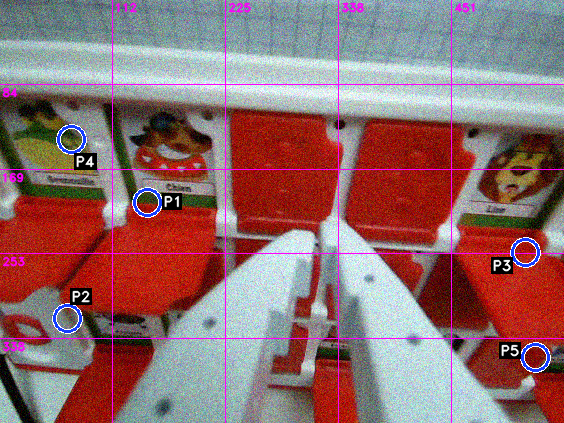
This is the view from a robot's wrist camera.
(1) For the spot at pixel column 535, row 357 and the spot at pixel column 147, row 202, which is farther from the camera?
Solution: the spot at pixel column 535, row 357
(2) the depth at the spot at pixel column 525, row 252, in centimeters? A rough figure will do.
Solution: 9cm
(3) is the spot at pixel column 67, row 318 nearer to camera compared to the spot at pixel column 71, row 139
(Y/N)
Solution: N
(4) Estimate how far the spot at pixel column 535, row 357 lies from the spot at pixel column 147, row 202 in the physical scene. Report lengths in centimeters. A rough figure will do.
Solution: 16cm
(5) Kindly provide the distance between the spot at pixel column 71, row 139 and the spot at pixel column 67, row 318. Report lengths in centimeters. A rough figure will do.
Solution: 8cm
